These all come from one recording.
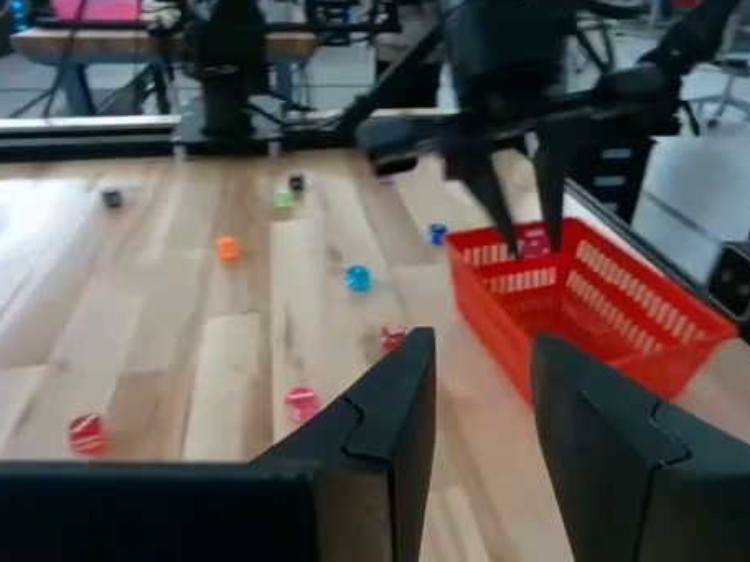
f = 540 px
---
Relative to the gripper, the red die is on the left.
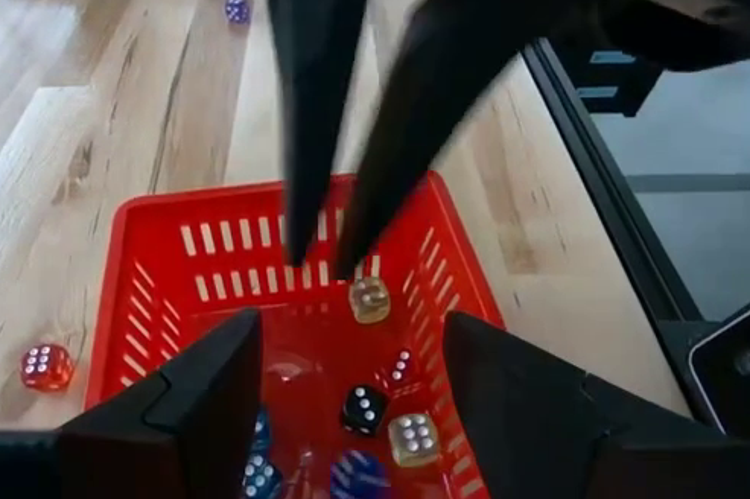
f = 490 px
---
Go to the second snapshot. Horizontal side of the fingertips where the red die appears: left
